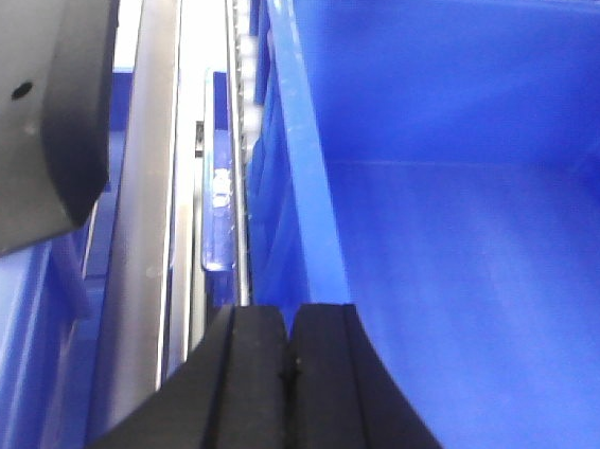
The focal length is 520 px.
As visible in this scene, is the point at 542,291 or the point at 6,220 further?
the point at 542,291

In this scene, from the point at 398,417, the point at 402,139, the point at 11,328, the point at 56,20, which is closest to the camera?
the point at 398,417

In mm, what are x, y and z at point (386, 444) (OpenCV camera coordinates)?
(12, 30, 74)

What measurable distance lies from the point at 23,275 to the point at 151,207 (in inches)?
6.75

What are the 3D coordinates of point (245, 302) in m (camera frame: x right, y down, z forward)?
(-0.035, 0.050, 0.339)

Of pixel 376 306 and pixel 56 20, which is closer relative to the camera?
pixel 56 20

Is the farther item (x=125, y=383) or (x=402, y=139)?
(x=402, y=139)

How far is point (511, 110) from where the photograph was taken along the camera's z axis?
17.17 inches

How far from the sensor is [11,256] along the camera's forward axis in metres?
0.193

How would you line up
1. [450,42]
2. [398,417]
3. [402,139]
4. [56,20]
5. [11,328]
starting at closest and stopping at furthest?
[398,417] < [11,328] < [56,20] < [450,42] < [402,139]

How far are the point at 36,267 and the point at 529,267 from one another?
36.7 centimetres

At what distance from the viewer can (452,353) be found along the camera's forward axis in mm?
376

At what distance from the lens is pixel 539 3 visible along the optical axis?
0.356 metres

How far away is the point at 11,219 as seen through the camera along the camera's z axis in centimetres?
19.8

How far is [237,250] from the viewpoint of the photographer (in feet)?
1.199

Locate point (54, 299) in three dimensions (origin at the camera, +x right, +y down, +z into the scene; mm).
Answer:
(-116, 35, 249)

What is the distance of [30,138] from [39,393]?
110 millimetres

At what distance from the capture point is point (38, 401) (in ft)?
0.749

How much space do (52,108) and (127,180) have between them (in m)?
0.158

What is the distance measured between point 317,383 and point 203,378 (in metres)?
0.019

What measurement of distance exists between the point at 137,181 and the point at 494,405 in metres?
0.285

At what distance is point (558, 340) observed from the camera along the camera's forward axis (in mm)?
397

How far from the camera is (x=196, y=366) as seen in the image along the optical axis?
9.0 centimetres
